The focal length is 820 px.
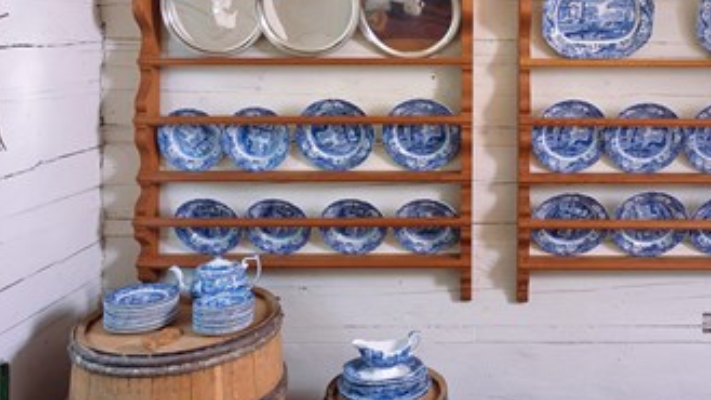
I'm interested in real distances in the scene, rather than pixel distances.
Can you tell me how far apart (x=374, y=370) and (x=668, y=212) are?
3.05ft

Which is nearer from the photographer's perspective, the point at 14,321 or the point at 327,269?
the point at 14,321

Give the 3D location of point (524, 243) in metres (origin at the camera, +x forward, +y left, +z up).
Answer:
(2.10, -0.44, -0.11)

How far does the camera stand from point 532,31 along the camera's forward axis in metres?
2.14

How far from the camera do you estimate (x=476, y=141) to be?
7.09 feet

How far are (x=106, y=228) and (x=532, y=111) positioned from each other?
1.20 meters

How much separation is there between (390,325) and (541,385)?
45cm

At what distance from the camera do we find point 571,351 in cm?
219

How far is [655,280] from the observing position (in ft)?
7.07

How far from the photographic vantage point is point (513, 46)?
7.02 feet

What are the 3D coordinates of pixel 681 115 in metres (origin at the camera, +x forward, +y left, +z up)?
(2.12, -0.87, 0.23)

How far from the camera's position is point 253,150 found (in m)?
2.20

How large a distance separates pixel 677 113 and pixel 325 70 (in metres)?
0.95

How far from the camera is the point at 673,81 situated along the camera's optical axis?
211 centimetres

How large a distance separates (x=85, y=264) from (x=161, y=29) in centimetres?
65

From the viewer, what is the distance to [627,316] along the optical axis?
2174 mm

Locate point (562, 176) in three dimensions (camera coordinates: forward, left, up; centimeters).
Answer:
(206, -53, 6)

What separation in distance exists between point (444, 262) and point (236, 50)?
779 millimetres

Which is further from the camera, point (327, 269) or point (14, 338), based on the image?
point (327, 269)

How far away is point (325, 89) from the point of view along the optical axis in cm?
220
